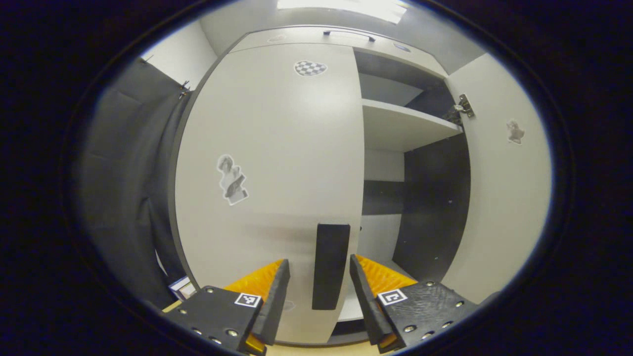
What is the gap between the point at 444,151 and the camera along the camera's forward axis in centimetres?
27.1

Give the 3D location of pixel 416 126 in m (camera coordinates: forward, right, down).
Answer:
(0.231, 0.185, -0.109)

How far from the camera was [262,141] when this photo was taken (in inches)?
6.64

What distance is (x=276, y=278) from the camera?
106mm

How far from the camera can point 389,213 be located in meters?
0.48

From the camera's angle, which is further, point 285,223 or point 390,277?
point 285,223

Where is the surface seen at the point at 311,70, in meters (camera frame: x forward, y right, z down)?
(0.176, -0.005, -0.178)

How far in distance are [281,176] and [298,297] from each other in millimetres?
193

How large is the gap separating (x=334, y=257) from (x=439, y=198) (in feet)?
1.07

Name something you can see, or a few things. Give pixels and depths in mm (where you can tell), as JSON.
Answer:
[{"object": "shelves", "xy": [400, 126], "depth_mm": 241}, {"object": "top drawer handle", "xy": [348, 34]}, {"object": "cabinet", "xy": [270, 145], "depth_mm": 169}]

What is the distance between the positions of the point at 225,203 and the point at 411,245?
0.50 m

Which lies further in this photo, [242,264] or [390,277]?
[242,264]

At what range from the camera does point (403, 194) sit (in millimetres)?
471

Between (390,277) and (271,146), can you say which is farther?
(271,146)

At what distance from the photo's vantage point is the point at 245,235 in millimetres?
160

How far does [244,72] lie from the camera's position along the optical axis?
16.9 centimetres

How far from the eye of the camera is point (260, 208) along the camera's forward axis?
162 millimetres

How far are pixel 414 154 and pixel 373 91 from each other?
9.39 inches
